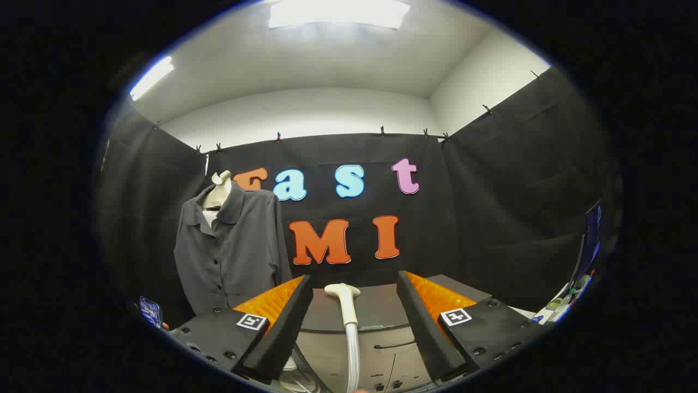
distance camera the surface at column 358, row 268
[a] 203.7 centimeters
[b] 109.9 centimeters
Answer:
b
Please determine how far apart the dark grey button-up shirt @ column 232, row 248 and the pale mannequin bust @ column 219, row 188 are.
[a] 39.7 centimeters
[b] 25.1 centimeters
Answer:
b
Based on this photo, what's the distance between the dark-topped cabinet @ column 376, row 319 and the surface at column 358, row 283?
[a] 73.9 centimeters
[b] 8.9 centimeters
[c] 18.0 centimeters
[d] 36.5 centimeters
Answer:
a
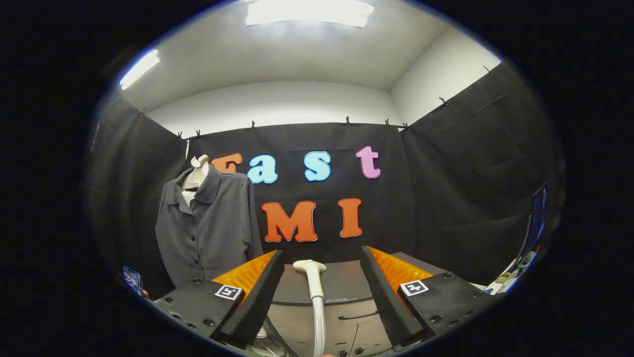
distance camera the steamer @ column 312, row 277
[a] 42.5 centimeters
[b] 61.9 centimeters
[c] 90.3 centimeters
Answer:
a
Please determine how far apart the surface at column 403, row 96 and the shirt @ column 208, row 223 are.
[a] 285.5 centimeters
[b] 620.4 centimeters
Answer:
a
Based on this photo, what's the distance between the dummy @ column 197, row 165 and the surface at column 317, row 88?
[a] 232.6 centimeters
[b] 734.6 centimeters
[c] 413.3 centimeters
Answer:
a
